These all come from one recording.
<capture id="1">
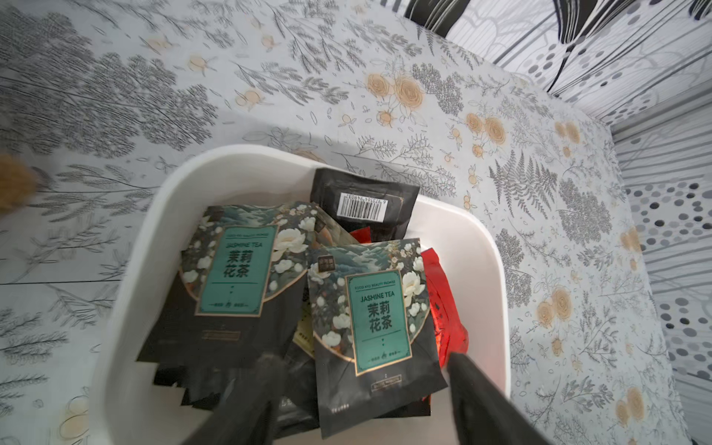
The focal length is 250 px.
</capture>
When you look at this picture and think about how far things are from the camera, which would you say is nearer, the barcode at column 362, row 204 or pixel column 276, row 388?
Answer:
pixel column 276, row 388
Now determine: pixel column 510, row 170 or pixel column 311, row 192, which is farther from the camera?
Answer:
pixel column 510, row 170
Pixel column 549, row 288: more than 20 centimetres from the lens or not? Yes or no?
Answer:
yes
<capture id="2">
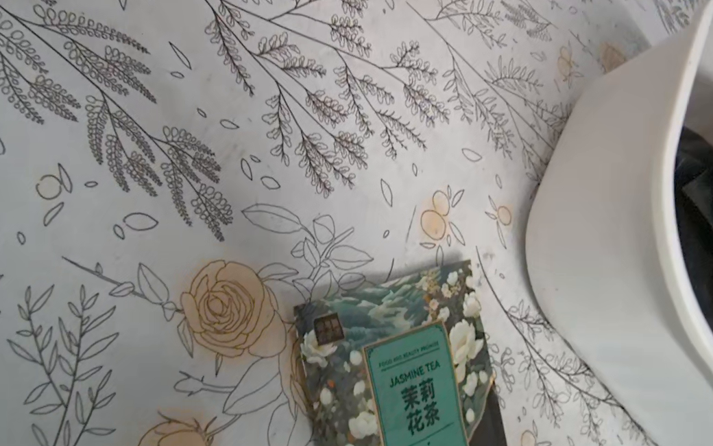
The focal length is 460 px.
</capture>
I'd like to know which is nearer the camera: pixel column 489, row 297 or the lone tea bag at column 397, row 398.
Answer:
the lone tea bag at column 397, row 398
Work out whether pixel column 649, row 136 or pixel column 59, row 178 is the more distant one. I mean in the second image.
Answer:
pixel column 649, row 136
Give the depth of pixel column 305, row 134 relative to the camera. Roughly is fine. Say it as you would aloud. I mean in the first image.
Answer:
twenty-three centimetres
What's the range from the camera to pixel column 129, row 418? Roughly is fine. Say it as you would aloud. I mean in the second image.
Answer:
eleven centimetres
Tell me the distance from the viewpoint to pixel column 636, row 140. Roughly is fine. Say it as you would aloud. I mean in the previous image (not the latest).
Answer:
fifty-three centimetres
